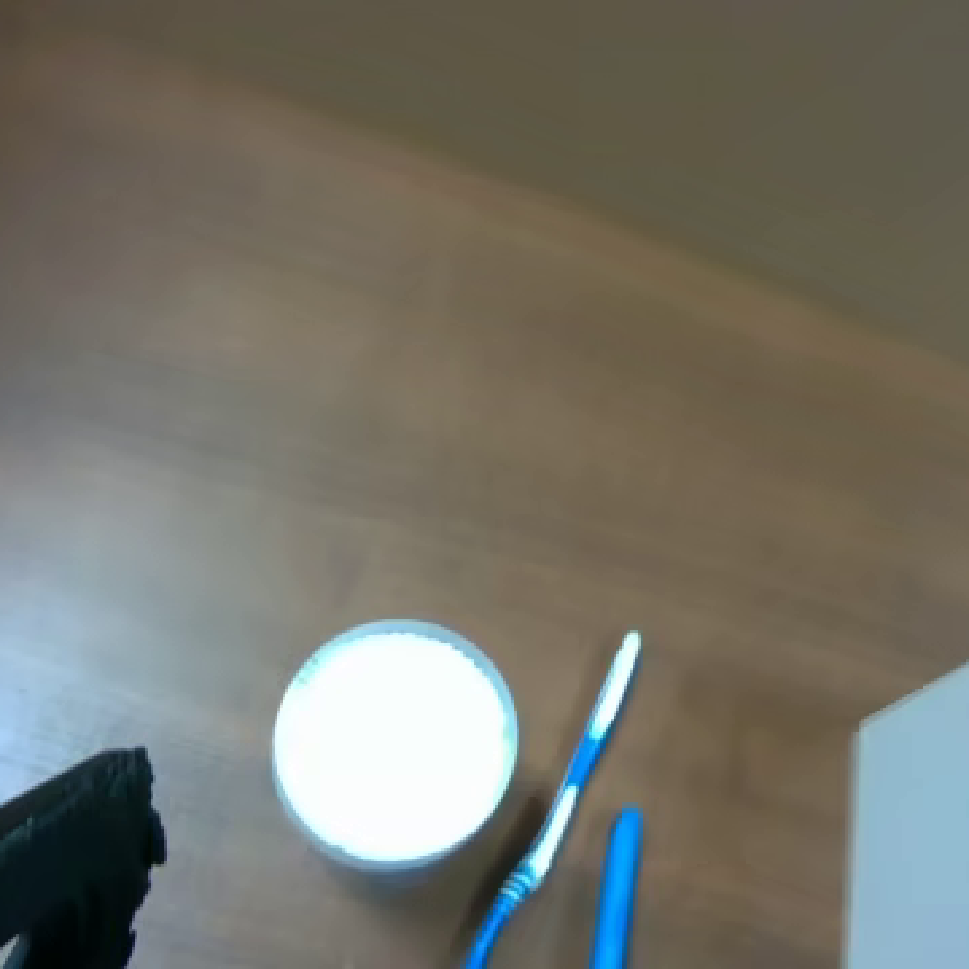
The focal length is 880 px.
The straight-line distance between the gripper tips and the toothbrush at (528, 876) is 278 millimeters.
